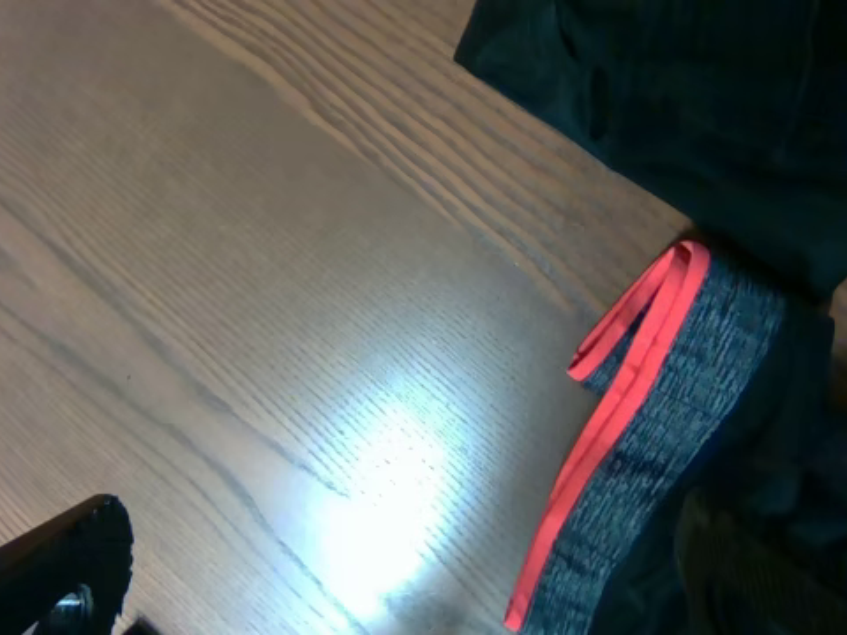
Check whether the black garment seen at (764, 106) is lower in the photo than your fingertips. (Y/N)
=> N.
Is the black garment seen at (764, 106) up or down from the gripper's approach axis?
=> Move up.
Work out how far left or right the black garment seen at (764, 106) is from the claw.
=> It's 146 millimeters right.
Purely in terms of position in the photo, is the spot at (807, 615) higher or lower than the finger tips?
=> The spot at (807, 615) is lower in the photo.
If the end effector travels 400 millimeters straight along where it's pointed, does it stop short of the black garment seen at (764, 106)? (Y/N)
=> N
